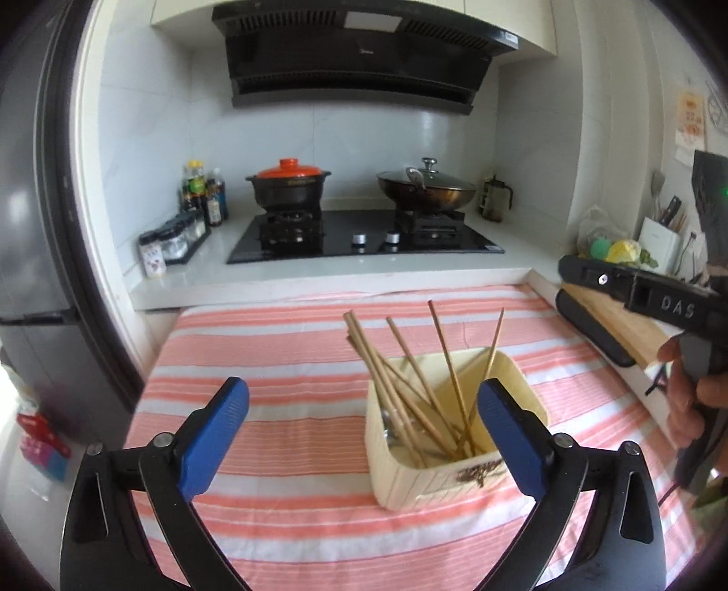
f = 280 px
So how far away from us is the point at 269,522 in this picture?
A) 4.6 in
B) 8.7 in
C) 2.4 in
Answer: B
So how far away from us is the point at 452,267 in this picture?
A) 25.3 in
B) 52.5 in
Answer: A
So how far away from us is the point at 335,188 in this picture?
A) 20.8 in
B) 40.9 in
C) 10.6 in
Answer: B
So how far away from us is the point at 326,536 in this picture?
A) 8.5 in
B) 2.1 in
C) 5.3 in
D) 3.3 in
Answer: A
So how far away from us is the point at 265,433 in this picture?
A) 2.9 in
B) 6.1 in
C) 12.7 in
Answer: C
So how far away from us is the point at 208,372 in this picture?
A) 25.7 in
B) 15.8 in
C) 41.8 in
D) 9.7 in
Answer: B
